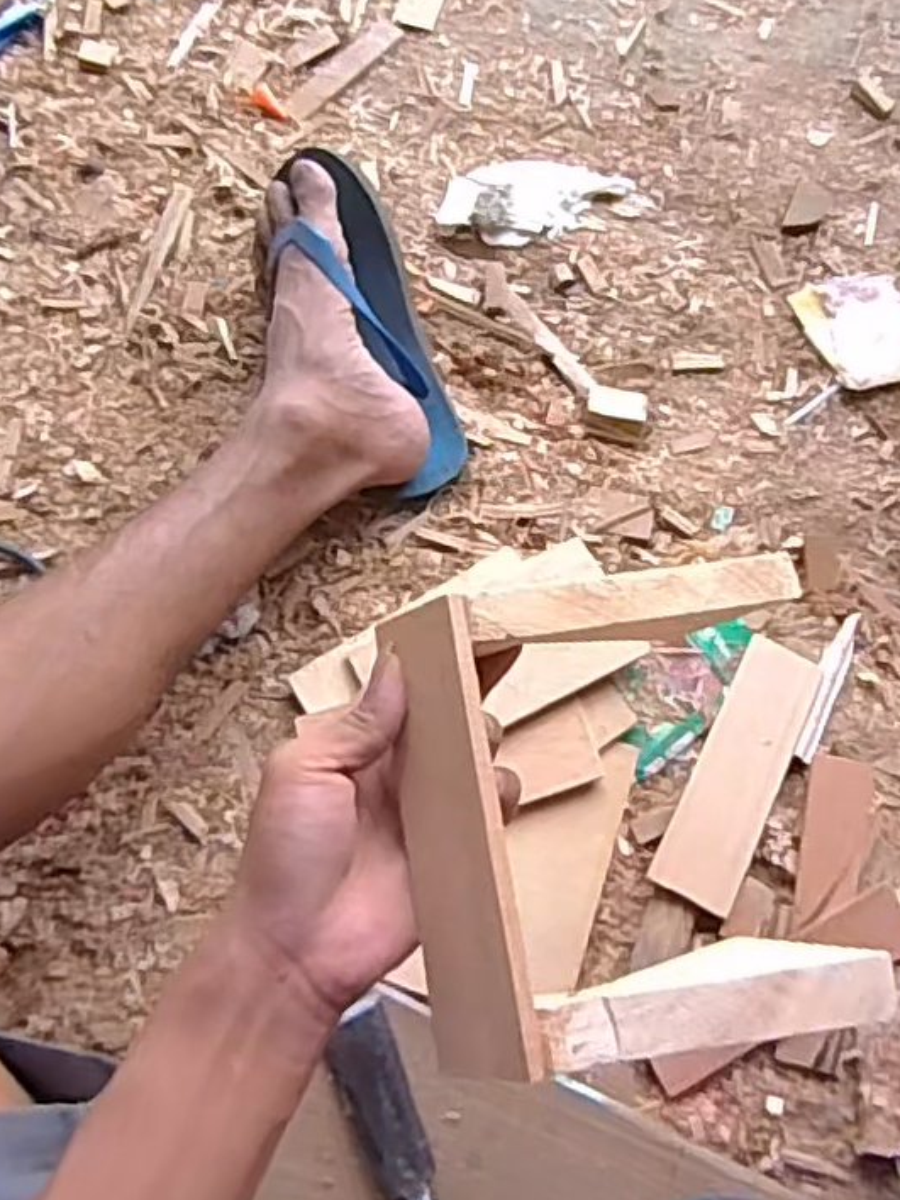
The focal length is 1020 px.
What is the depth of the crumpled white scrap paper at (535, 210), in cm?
79.1
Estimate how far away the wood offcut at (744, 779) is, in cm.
60.8
